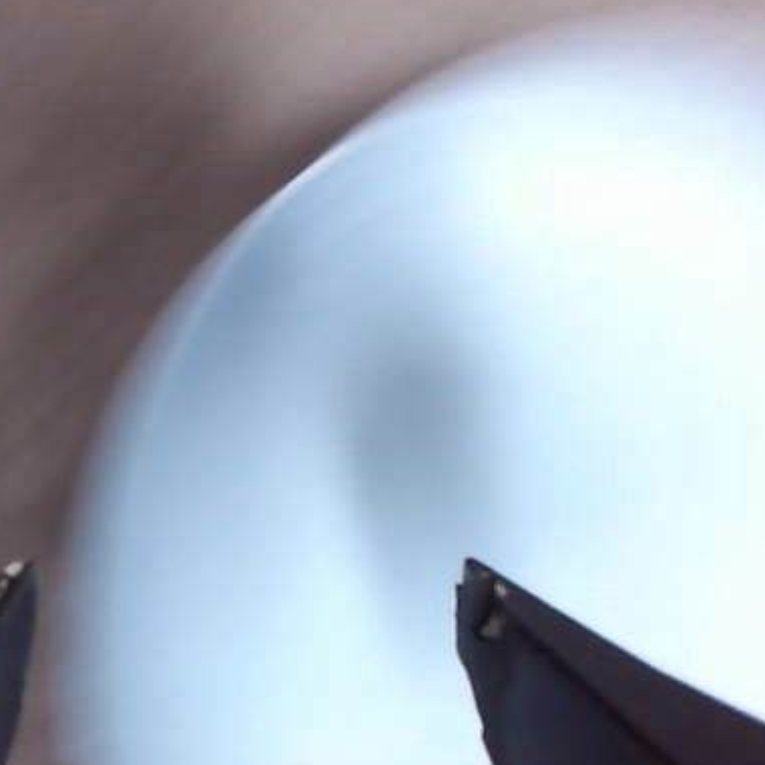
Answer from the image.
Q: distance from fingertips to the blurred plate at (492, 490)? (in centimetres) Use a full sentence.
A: The distance from the fingertips to the blurred plate at (492, 490) is 9.5 centimeters.
